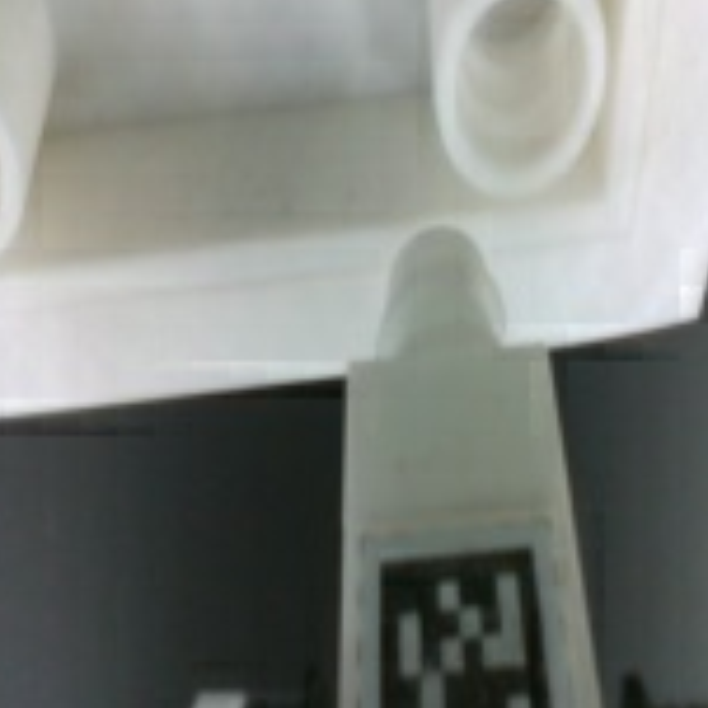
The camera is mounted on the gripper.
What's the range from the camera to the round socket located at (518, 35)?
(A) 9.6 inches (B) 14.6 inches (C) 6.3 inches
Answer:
C
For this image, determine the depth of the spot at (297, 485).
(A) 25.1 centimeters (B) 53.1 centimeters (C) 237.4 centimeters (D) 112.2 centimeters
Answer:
A
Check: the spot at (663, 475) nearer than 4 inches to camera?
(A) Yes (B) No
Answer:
B
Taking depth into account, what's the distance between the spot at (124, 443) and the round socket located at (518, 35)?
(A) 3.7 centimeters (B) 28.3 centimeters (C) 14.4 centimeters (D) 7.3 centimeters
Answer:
C
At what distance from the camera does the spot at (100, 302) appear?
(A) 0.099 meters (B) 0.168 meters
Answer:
B
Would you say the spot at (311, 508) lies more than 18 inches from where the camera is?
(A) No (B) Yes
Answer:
A
